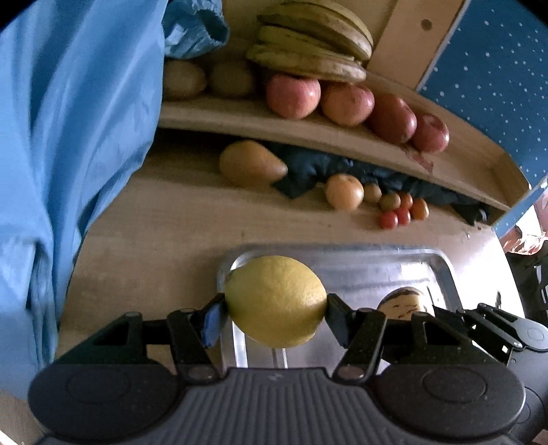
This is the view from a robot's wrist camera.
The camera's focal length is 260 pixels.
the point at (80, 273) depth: 7.4 inches
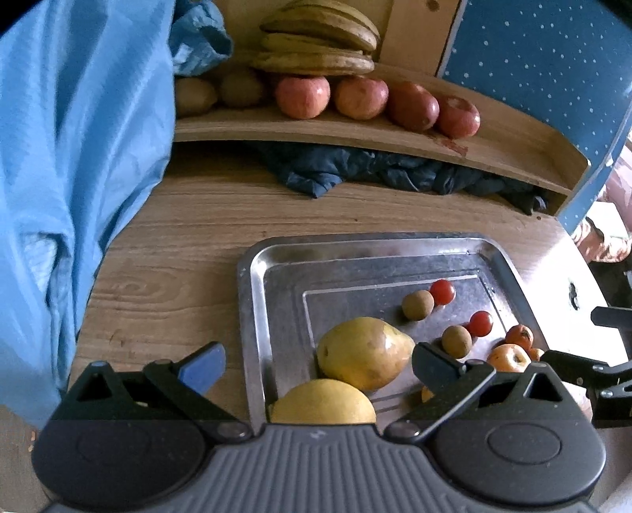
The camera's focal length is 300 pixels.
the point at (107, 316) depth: 8.1 inches
